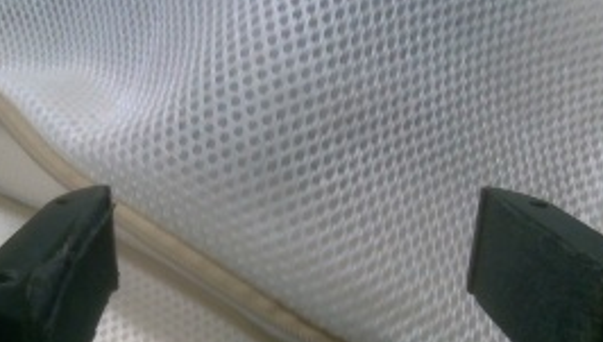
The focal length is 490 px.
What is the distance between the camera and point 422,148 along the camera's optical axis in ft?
0.49

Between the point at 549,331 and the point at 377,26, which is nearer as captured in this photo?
the point at 549,331

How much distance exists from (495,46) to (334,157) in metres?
0.06

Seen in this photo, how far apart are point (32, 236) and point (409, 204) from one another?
101mm

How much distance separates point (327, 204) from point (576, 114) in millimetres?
84

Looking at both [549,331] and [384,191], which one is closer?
[549,331]

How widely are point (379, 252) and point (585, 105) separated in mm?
81

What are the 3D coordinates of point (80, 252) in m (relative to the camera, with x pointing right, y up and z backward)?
(-0.036, -0.013, -0.075)

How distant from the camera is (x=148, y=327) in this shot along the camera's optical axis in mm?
164

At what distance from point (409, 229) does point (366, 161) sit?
0.02 meters

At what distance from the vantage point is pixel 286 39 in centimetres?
13.9

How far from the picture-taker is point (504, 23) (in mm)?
154

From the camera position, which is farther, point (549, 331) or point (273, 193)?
point (273, 193)

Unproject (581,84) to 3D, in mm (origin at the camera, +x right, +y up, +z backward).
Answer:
(86, 27, -164)

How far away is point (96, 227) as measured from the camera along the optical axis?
0.273 ft

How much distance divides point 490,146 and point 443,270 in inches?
1.54

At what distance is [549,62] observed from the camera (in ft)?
0.53

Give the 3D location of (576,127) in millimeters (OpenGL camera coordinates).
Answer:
(83, 13, -160)

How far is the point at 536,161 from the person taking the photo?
15.6 centimetres

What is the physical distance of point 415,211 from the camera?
142 millimetres

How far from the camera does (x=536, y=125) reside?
0.511ft
